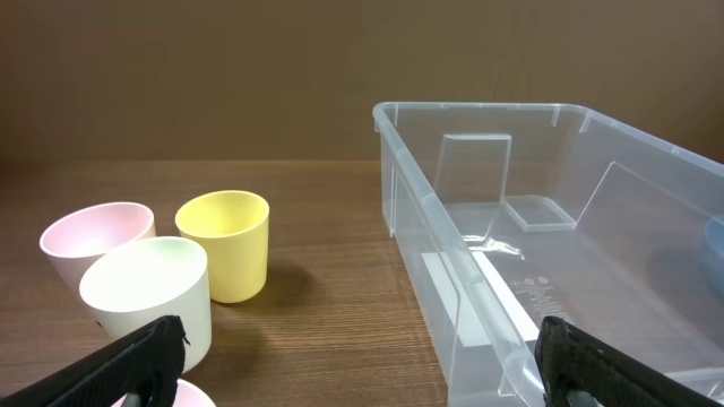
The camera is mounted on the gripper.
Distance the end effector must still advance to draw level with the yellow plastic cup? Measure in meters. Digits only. 0.24
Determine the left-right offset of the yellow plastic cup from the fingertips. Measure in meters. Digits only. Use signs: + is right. -0.13
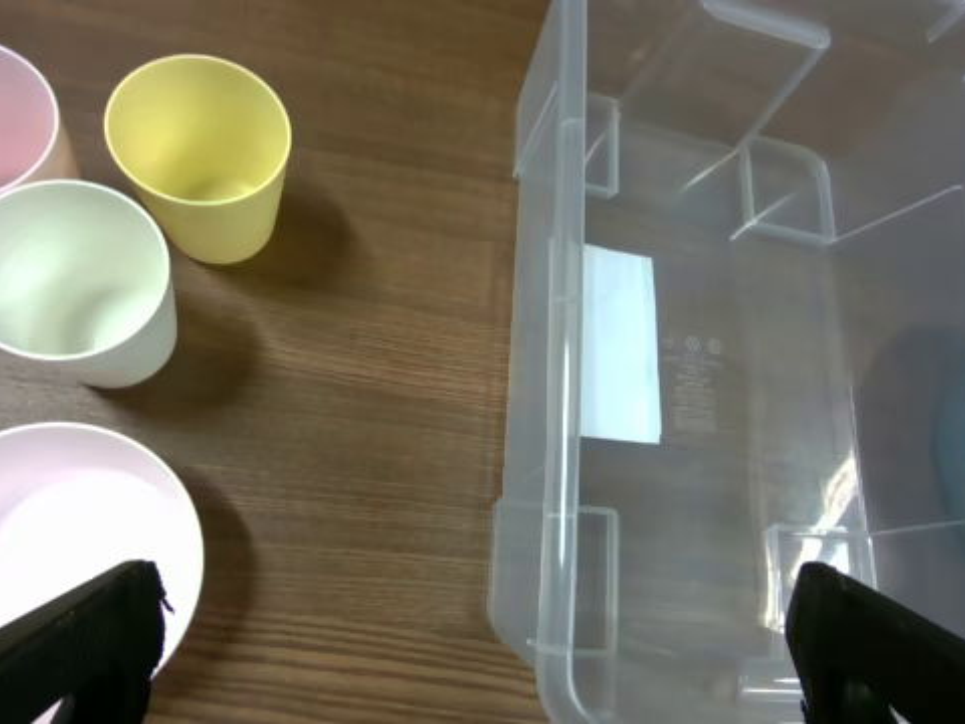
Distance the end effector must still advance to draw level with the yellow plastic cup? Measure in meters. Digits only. 0.27
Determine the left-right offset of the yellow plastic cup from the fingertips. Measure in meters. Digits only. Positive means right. -0.14
